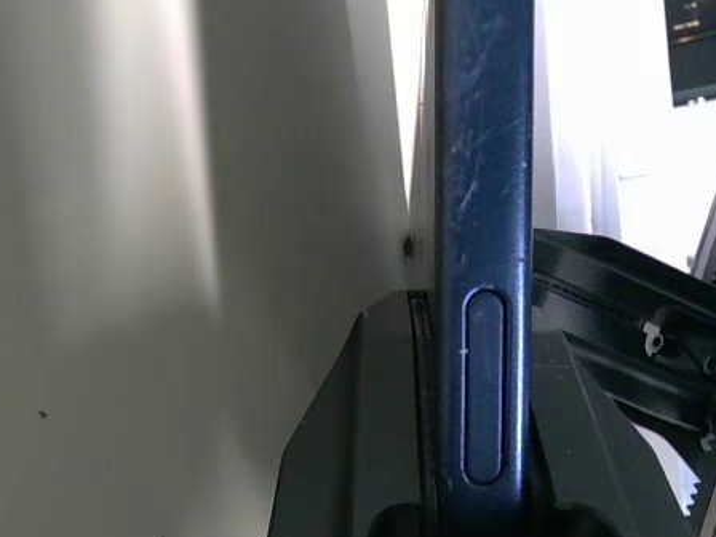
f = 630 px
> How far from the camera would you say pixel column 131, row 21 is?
Somewhere near 91 millimeters.
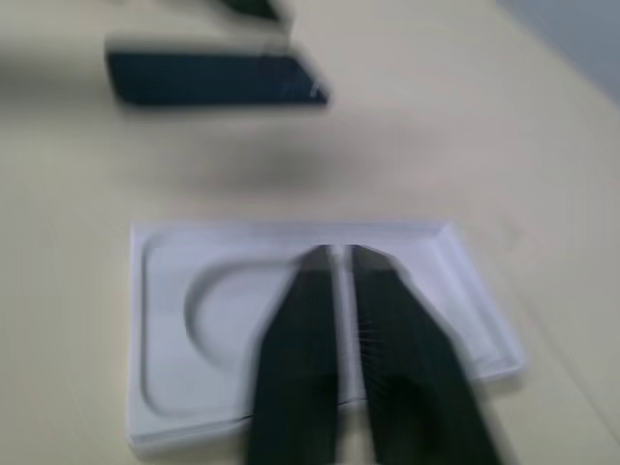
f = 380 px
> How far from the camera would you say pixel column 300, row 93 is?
Somewhere near 319 millimeters.
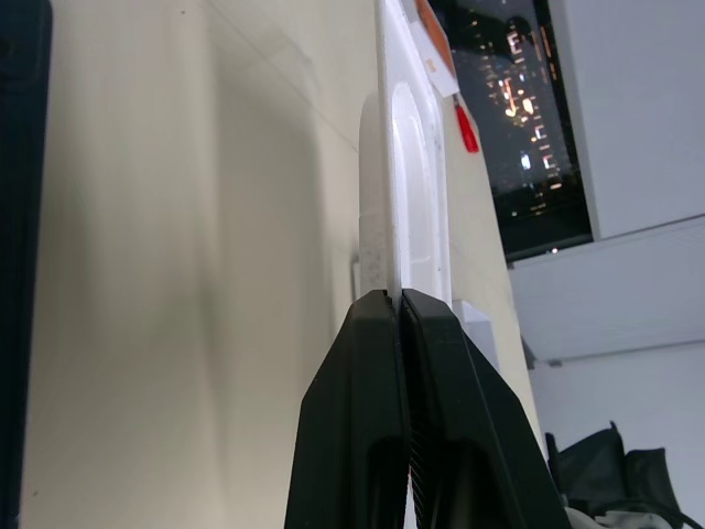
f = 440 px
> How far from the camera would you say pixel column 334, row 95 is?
Somewhere near 315 millimeters.
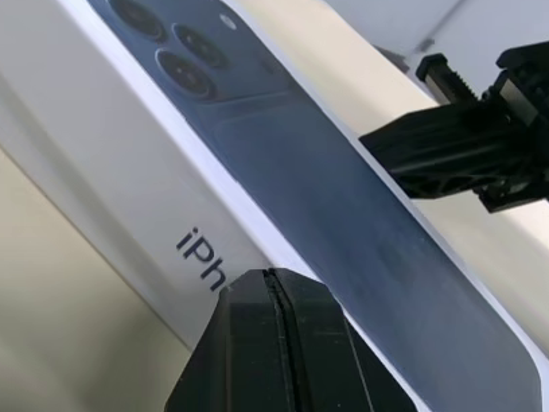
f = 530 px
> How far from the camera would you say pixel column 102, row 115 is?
Somewhere near 112 millimeters.
